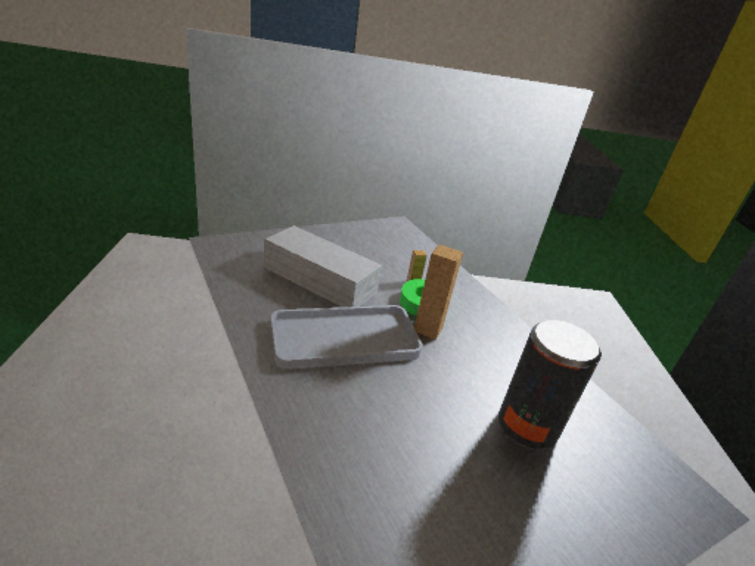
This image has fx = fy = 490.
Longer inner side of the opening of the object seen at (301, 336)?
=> About 0.168m
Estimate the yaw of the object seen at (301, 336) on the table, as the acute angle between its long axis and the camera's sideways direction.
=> About 15 deg
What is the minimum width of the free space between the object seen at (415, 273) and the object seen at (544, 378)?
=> About 0.239m
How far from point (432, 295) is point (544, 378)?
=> About 0.186m
